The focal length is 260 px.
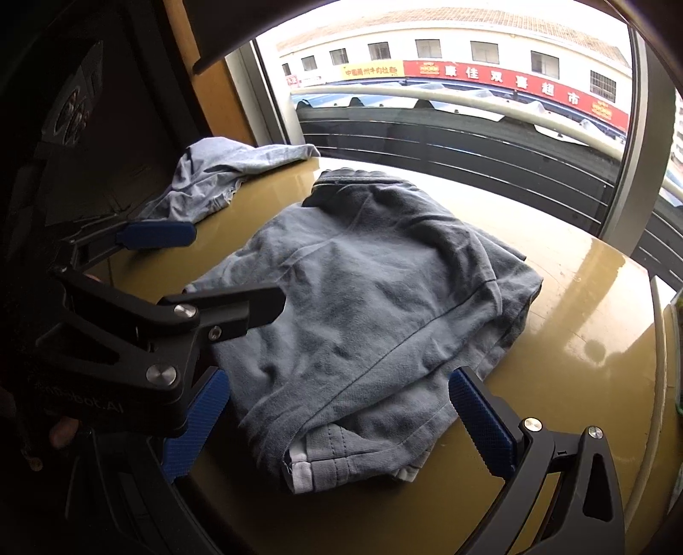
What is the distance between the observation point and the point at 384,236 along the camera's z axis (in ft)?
0.610

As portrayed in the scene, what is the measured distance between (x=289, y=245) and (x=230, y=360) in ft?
0.314

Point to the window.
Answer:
[469,107]

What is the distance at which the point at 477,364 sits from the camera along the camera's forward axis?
0.406 ft

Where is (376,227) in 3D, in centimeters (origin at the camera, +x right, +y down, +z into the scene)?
(2.9, -4.5, 19.3)

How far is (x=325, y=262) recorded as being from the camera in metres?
0.172

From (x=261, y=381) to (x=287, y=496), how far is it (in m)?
0.069

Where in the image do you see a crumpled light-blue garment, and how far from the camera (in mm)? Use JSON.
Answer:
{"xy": [226, 179], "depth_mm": 365}

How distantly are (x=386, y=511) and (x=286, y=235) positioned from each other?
0.200 m

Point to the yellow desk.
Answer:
(589, 325)

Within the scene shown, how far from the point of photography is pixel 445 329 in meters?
0.135

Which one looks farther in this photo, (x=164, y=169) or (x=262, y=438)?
(x=164, y=169)

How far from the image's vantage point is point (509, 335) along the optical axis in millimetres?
130

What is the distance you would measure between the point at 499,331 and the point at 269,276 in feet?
0.501

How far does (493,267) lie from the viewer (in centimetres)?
14.8

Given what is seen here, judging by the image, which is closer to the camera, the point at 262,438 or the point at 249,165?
the point at 262,438

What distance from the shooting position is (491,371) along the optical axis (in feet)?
0.435

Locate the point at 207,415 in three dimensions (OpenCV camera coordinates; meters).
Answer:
(-0.047, 0.046, 0.078)

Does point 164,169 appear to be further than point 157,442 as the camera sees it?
Yes

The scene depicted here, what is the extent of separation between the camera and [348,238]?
19.6 centimetres
